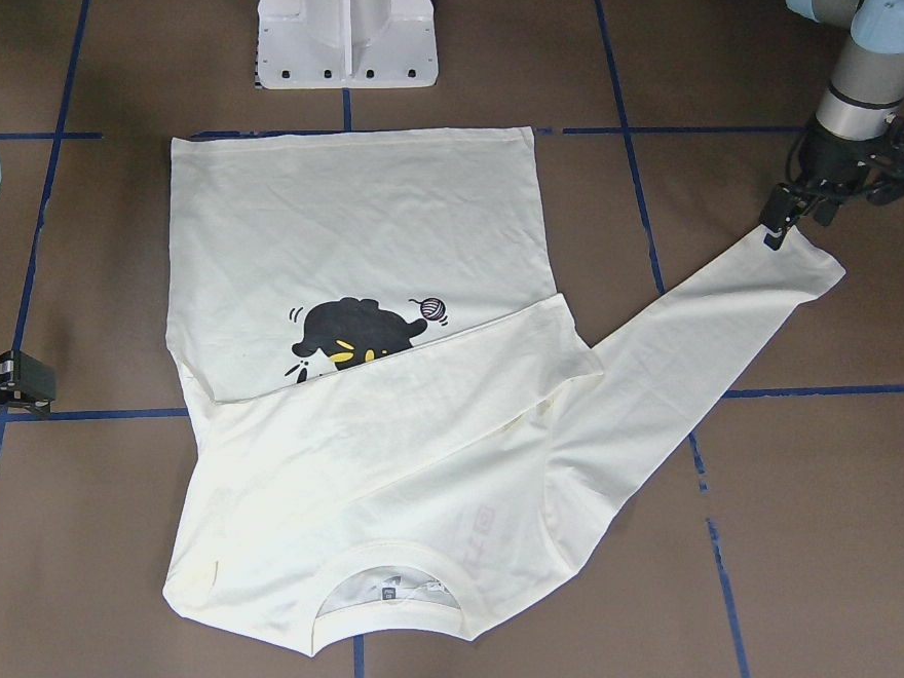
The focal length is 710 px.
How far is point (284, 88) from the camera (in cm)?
102.0
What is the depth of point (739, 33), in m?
1.120
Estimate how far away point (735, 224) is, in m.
0.965
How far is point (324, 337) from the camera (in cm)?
86.0
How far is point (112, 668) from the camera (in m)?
0.709
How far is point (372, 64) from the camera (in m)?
1.028
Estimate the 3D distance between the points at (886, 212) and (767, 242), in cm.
21.9
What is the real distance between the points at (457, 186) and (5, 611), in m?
0.721
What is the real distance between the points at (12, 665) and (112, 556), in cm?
13.1
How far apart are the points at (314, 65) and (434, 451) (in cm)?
58.3
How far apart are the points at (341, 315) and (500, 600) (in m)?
0.372
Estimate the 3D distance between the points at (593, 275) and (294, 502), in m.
0.470
